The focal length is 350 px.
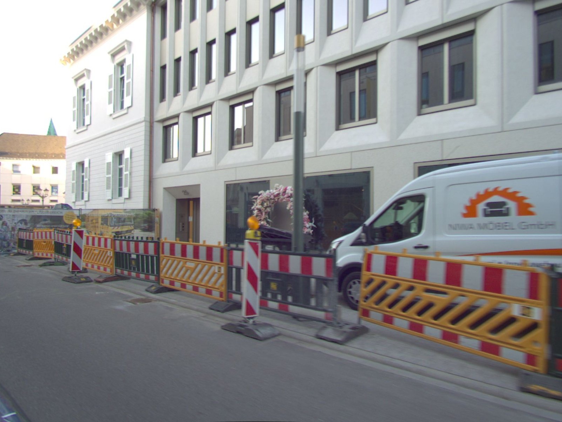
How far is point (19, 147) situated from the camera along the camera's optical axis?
207 ft

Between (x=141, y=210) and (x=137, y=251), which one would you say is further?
(x=141, y=210)

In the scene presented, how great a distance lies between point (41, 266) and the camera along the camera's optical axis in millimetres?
10958

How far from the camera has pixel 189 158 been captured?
16.6 meters

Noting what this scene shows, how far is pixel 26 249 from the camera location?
42.9 ft

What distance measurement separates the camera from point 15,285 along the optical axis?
7.69 m

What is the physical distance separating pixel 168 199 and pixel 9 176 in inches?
2358

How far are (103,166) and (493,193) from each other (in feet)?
70.1

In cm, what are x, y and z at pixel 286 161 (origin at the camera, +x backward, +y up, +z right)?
(-1263, 172, 17)

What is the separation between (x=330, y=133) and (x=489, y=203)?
7205mm

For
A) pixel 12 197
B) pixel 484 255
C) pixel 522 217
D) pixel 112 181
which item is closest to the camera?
pixel 484 255

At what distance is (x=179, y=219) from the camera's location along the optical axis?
1808 cm

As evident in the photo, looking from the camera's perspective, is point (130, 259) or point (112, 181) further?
point (112, 181)

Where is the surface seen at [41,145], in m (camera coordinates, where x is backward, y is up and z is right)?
(-64.89, 12.38, -46.34)

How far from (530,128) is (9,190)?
74.4 meters

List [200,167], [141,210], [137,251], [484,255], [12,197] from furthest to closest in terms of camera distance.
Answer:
[12,197] > [141,210] > [200,167] > [137,251] > [484,255]

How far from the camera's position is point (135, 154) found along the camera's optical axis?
18.6 metres

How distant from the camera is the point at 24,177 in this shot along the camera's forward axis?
6018 cm

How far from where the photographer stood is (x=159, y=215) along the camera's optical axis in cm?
1777

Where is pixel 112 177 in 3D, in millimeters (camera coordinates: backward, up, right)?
(-20273, 1962, -10047)

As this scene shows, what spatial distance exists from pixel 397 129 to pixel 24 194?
230 feet

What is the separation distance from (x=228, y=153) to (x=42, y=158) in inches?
2494
